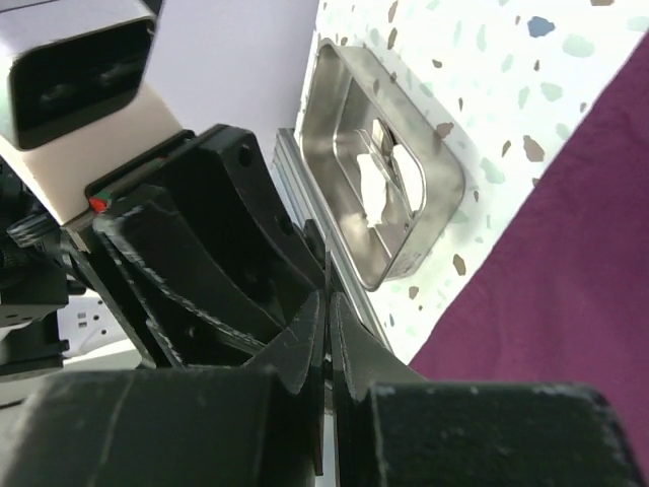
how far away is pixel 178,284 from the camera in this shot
132 mm
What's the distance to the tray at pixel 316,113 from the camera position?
489 mm
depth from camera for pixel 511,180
273 mm
